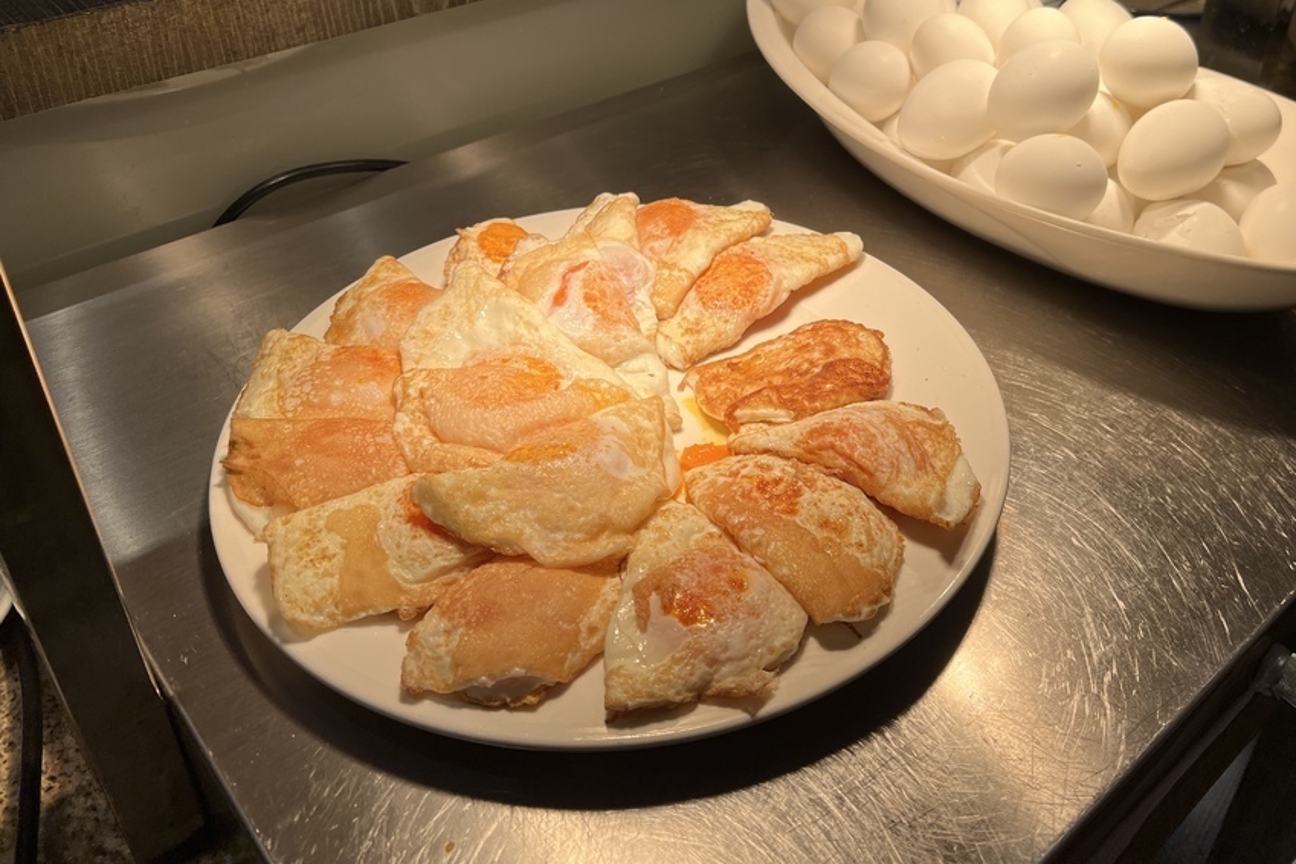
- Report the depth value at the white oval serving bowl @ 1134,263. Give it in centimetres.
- 67.1 centimetres
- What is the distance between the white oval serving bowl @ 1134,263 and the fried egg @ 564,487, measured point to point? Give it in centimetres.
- 29.4 centimetres
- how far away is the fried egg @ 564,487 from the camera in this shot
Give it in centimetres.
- 52.3 centimetres
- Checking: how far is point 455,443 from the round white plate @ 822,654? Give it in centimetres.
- 16.0 centimetres
